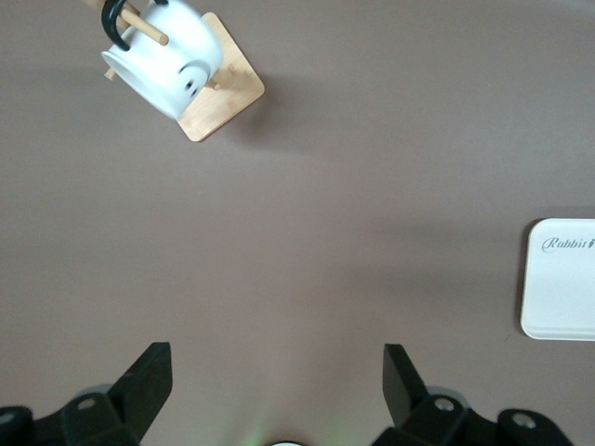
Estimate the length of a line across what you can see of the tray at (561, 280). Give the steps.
Real span ≈ 22.3 cm
Edge pixels: (556, 218), (556, 340)
Span in pixels = 340 − 218 = 122 px
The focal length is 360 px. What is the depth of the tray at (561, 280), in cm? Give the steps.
Distance = focal length × real span ÷ span in pixels = 360 × 22.3 ÷ 122 = 65.8 cm
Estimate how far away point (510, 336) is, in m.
0.657
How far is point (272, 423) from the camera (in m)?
0.711
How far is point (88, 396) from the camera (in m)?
0.106
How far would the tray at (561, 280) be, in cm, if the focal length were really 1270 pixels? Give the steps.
Distance = focal length × real span ÷ span in pixels = 1270 × 22.3 ÷ 122 = 232.1 cm
